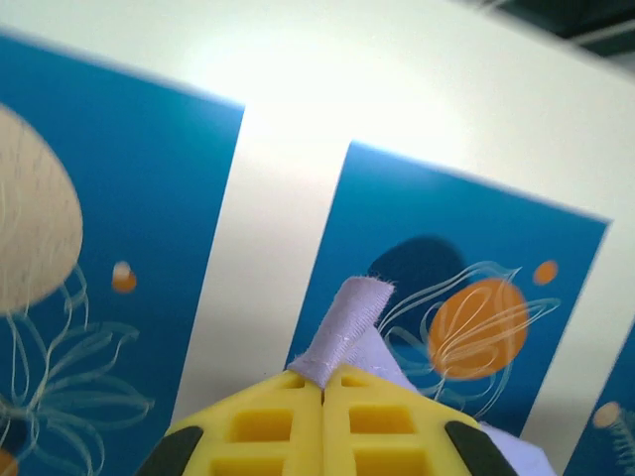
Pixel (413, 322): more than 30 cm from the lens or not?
Yes.

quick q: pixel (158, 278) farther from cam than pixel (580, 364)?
No.

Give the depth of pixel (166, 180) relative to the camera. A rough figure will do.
42 cm.

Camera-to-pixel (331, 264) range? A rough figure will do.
48 cm.

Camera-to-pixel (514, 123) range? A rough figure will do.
49 cm.

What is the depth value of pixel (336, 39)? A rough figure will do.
42 cm.

